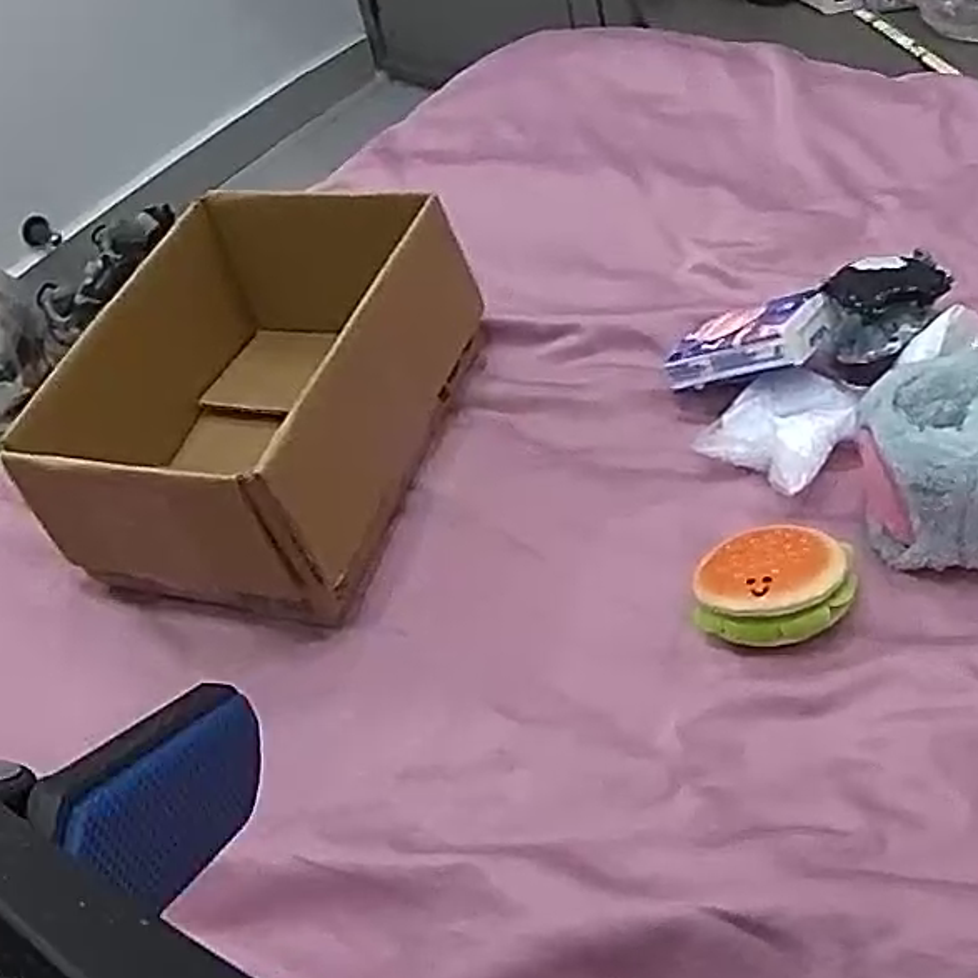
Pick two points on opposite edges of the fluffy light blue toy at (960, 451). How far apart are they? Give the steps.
True span ≈ 8.8 cm
Edge pixels: (952, 351), (970, 569)
Apparent span = sqrt((970 - 952)^2 + (569 - 351)^2) = 219 px
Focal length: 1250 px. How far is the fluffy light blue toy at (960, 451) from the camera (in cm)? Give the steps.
Depth = focal length * true span / apparent span = 1250 * 8.8 / 219 = 50.2 cm
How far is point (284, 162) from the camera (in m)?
1.822
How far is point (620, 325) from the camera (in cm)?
63.9
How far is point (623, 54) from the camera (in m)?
0.867
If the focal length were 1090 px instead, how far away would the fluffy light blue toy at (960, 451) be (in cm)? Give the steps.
Depth = focal length * true span / apparent span = 1090 * 8.8 / 219 = 43.8 cm
